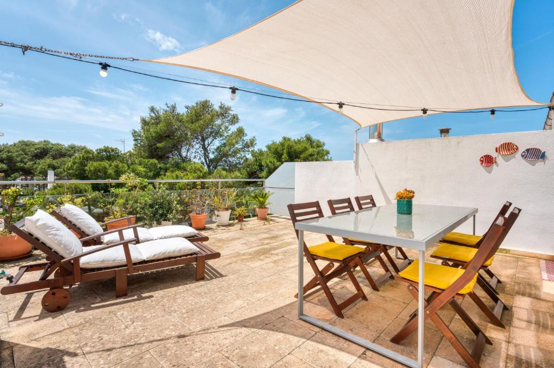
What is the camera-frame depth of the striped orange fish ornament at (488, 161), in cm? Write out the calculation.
Edges: (479, 160), (496, 160)
Real span across the line of sight: about 30.3 cm
Span in the image = 496 - 479 = 17 px
Focal length: about 280 px
Depth = focal length * real span / span in the image = 280 * 30.3 / 17 = 499.1 cm
